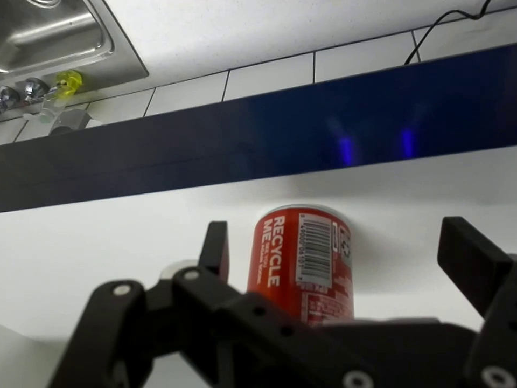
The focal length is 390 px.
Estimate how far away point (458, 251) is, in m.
0.143
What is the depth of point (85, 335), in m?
0.088
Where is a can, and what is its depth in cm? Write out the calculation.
Location: (296, 258)
Opposite edges: (250, 265), (351, 265)
Span in pixels = 351 − 250 = 101 px
Physical span ≈ 5.5 cm
Distance = focal length × physical span / span in pixels = 390 × 5.5 / 101 = 21.2 cm
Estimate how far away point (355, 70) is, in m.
0.794
